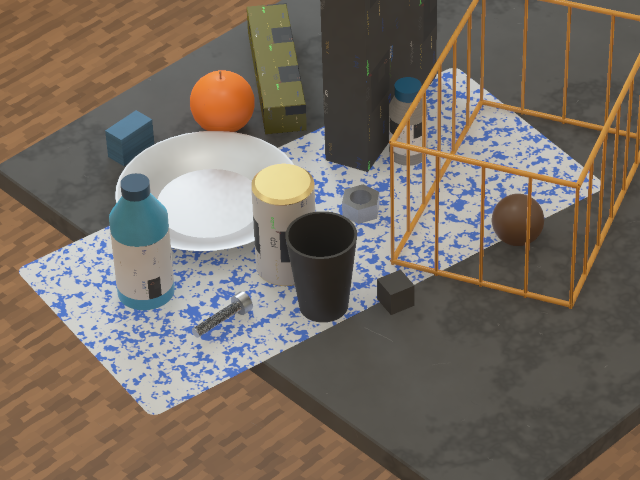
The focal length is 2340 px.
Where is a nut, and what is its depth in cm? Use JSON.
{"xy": [360, 204], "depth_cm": 256.6}
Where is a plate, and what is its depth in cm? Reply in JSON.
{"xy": [206, 185], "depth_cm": 262.2}
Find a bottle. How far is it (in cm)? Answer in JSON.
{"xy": [396, 112], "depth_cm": 260.3}
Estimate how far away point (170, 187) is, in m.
2.621
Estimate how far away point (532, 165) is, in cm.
264.0
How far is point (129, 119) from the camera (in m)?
2.660
